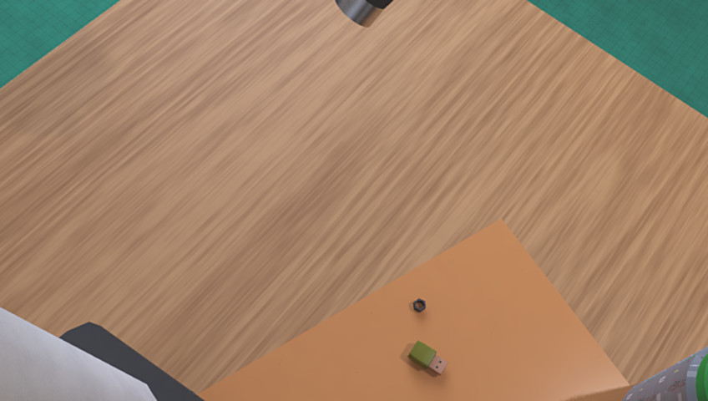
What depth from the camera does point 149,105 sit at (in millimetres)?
700

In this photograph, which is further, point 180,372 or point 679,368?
point 180,372

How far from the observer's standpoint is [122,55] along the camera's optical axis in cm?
72.2

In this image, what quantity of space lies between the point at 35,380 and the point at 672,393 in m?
0.449

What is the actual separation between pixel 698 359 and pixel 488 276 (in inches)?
7.41

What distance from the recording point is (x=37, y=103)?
687 mm

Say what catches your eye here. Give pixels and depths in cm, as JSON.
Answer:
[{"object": "plug", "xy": [427, 357], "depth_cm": 61.0}]

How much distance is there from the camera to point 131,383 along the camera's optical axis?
37.4 cm

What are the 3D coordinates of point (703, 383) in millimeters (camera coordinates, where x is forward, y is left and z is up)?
(500, -232, -122)

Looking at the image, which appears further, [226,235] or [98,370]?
[226,235]

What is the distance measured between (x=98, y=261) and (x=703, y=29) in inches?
64.72

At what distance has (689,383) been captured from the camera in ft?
1.691

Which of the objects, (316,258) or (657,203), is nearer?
(316,258)

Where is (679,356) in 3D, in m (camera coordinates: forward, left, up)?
(0.649, -0.280, -0.134)

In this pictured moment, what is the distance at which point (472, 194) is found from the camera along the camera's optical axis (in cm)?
69.9

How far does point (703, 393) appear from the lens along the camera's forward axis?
1.637 ft

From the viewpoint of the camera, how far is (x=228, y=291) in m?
0.627

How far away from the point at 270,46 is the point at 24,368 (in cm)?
56.6
